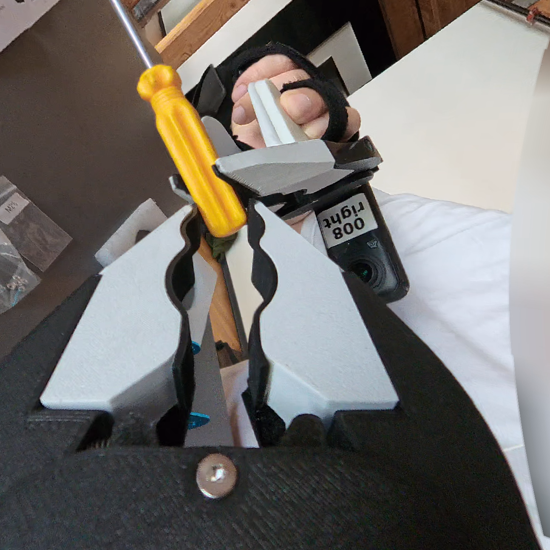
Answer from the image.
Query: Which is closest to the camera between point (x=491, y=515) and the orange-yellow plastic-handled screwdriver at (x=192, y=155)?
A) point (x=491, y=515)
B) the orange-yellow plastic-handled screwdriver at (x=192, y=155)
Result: A)
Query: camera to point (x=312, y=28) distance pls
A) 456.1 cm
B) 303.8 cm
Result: A)
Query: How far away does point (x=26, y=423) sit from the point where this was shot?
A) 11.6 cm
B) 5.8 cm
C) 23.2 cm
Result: B)
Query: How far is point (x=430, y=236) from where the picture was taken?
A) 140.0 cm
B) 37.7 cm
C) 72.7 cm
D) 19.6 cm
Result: B)
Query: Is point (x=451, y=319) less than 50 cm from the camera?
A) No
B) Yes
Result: B)
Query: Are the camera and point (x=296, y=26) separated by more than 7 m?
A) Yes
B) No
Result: B)
